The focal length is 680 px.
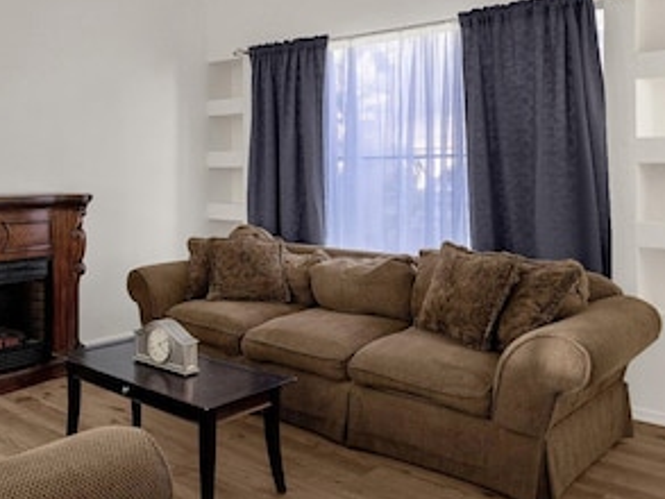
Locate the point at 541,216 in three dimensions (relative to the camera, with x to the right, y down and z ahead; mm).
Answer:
(1106, -206, 4082)

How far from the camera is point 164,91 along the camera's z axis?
17.3 ft

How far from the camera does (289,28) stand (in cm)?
509

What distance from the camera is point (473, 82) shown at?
4288 mm

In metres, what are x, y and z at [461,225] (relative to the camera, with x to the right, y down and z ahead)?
(0.78, -0.17, 4.58)

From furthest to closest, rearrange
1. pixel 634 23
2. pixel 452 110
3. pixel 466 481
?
pixel 452 110, pixel 634 23, pixel 466 481

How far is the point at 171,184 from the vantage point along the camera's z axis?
17.7 ft

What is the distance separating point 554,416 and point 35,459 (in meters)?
2.19

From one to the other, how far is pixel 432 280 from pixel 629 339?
880mm

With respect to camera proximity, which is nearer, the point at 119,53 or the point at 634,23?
the point at 634,23

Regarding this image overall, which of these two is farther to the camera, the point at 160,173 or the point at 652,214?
the point at 160,173

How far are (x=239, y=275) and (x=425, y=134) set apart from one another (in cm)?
156

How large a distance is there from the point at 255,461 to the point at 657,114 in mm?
2871

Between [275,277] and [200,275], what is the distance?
52 centimetres

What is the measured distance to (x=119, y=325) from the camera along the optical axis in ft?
16.6

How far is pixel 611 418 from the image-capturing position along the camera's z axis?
3645mm

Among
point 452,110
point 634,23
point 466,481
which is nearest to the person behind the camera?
point 466,481

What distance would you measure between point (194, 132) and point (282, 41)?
3.63 ft

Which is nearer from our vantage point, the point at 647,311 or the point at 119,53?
the point at 647,311

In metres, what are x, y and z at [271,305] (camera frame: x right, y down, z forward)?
(-0.39, 0.33, 4.22)

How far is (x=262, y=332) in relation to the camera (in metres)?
3.72

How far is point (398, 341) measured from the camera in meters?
3.47

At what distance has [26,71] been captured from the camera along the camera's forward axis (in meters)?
4.26
